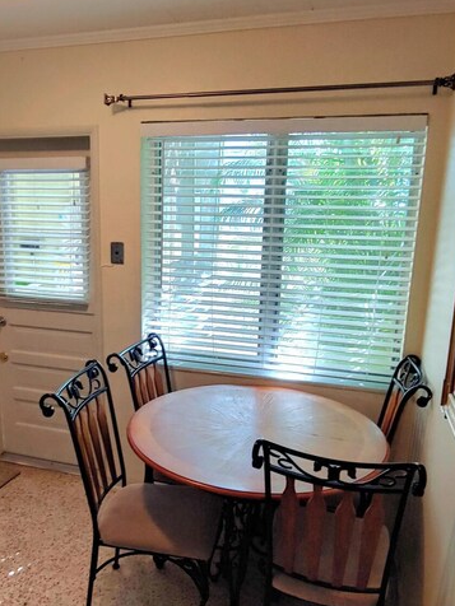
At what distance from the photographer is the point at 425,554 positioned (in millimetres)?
1743

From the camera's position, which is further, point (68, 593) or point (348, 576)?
point (68, 593)

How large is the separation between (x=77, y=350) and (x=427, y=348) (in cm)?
202

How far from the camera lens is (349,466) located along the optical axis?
149cm

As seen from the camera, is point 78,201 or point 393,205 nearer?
point 393,205

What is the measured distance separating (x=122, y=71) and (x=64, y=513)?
97.9 inches

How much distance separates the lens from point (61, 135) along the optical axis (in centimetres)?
273

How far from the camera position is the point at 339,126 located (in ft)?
7.83

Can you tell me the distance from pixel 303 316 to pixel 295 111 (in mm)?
1015

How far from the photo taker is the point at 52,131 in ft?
8.95

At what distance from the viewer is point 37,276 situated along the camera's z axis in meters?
3.01

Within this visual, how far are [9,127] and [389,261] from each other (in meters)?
2.25

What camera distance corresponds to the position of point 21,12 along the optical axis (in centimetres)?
228

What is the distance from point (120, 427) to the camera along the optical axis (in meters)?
2.85

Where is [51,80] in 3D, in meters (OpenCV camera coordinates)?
(-1.00, -1.25, 2.70)

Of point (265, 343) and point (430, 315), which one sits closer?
point (430, 315)

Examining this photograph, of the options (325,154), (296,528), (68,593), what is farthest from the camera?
(325,154)

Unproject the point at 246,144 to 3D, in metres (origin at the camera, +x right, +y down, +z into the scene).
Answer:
(0.08, -0.80, 2.53)

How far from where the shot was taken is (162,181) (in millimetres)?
2670

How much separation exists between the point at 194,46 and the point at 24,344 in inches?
81.2

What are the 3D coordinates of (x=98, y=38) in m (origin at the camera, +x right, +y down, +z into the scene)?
(-0.70, -1.40, 2.59)

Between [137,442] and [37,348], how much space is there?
1.50m

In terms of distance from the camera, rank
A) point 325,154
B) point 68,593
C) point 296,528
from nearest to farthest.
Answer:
point 296,528
point 68,593
point 325,154
